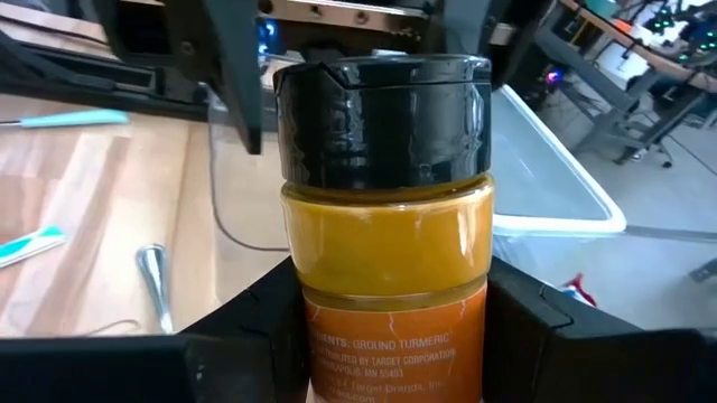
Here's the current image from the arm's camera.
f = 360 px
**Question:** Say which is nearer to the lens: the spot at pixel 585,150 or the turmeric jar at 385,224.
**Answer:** The turmeric jar at 385,224

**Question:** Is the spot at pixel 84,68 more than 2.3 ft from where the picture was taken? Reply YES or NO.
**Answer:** NO

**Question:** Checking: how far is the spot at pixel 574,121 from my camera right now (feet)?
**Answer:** About 10.6 ft

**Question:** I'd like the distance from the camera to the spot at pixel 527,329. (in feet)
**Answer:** About 0.2 ft

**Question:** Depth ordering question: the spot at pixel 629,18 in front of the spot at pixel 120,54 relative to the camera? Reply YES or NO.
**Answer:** NO

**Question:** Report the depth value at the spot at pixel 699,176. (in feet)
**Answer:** About 12.0 ft

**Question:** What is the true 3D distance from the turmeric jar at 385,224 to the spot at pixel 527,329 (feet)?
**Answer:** About 0.1 ft

